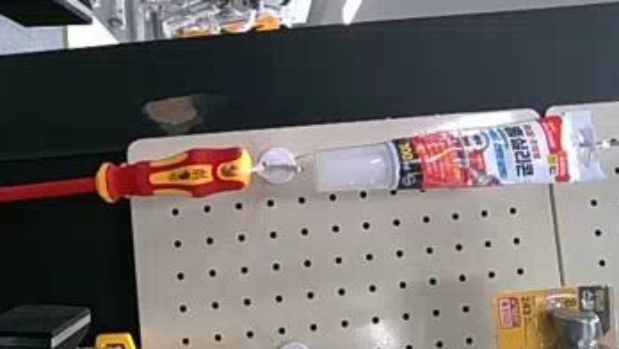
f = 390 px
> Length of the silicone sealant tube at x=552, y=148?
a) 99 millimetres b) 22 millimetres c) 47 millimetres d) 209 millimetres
d
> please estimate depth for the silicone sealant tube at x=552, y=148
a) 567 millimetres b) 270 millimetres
b
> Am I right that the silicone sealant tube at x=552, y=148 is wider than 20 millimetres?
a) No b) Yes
b
